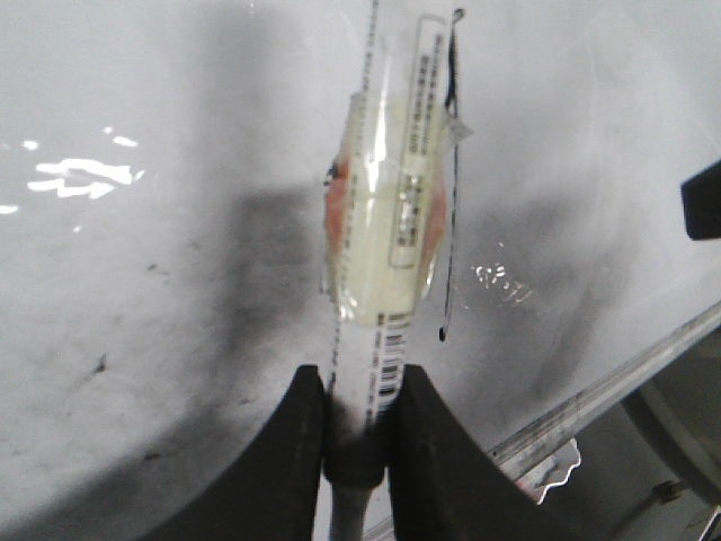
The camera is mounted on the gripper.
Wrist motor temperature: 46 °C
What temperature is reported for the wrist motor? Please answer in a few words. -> 46 °C
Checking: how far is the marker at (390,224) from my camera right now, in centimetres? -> 9.4
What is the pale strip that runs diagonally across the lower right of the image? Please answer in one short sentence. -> It is the edge of the glossy, light-coloured surface.
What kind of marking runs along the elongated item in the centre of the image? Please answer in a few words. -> Lines of small, dark printed characters
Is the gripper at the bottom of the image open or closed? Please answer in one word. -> Closed
